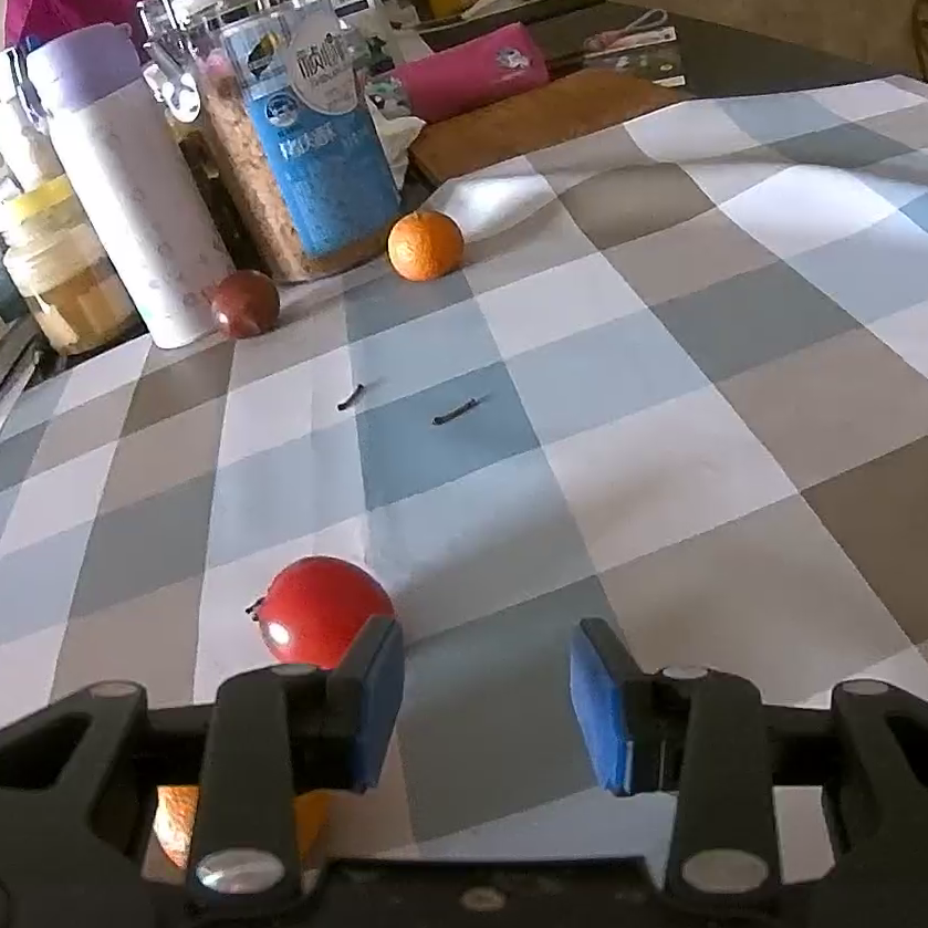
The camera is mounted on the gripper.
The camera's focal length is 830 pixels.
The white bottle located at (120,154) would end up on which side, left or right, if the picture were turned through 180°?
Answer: right
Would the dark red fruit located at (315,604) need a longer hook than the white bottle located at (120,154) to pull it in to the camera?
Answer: no
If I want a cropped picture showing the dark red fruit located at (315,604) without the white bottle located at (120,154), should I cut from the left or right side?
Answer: left
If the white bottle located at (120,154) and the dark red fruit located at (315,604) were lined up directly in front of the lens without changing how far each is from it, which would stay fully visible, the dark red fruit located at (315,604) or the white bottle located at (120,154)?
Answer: the dark red fruit
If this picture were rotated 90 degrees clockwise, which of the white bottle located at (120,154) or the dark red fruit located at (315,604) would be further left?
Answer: the dark red fruit
